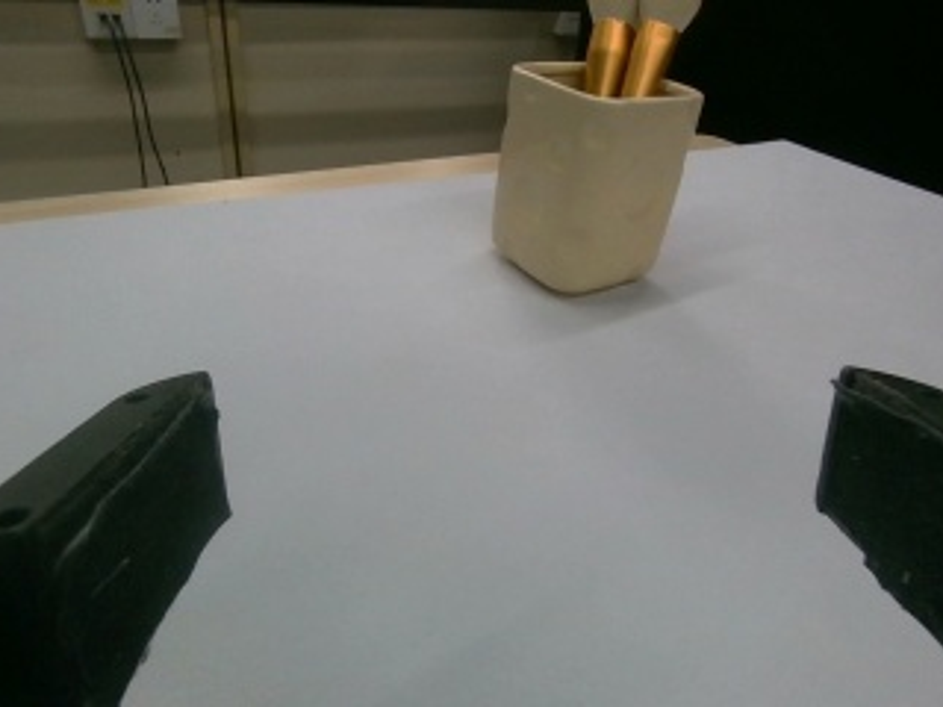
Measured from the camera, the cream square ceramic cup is 12.1 inches away.
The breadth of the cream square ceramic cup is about 3.7 inches.
